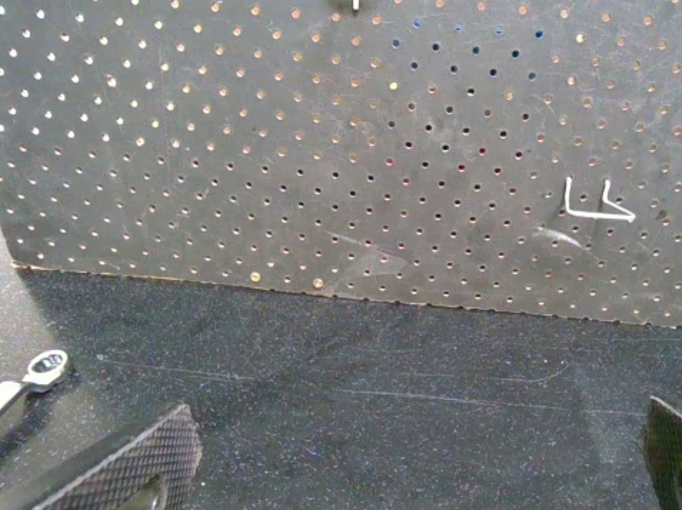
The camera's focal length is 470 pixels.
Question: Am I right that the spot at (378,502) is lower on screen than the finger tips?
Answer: yes

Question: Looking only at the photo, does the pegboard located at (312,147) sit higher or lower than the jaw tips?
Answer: higher

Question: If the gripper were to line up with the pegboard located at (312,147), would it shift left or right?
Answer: left

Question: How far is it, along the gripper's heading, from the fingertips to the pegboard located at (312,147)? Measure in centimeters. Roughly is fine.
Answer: approximately 25 cm

